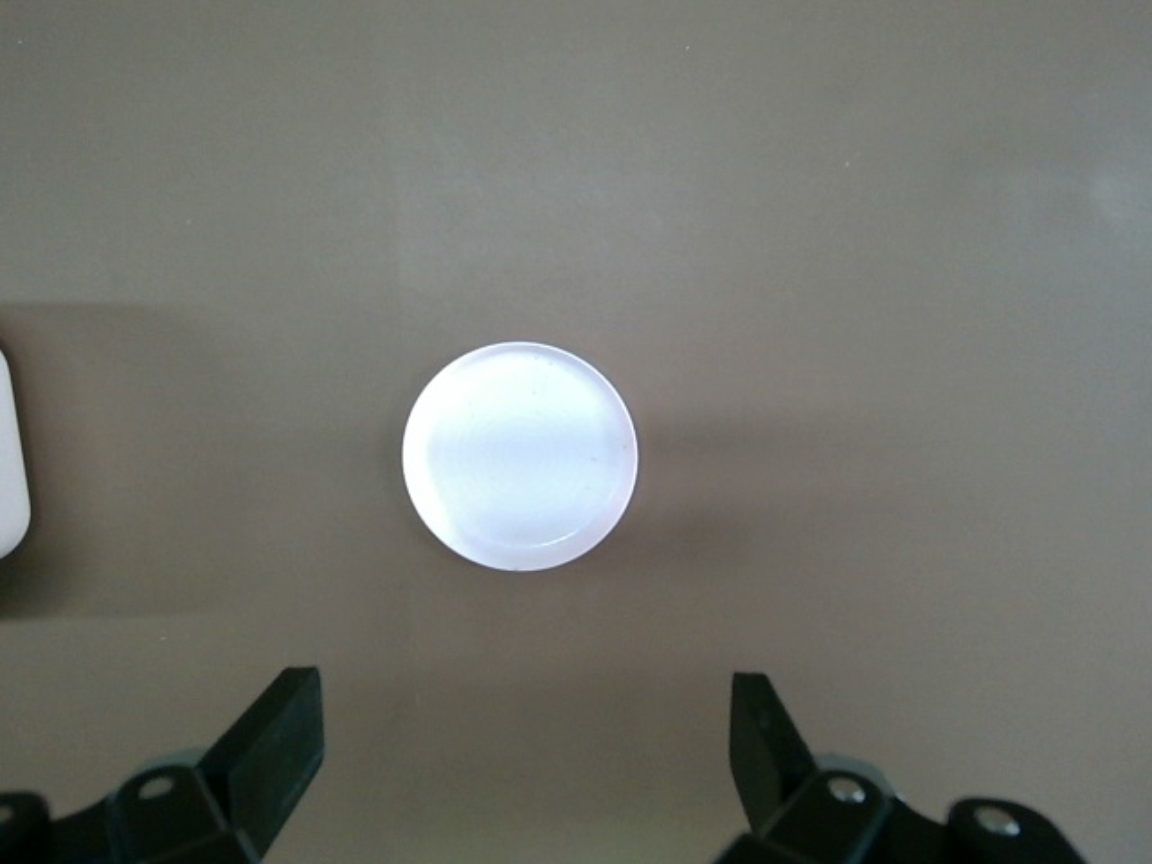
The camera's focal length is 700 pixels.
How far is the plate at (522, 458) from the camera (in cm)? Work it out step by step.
Physical size ≈ 18.6 cm
Opposite edges: (404, 456), (638, 456)
Apparent size = 638 − 404 = 234 px
Distance from the camera = focal length × physical size / apparent size = 700 × 18.6 / 234 = 55.6 cm
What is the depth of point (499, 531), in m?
0.575
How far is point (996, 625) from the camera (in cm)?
60.5
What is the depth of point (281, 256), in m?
0.536
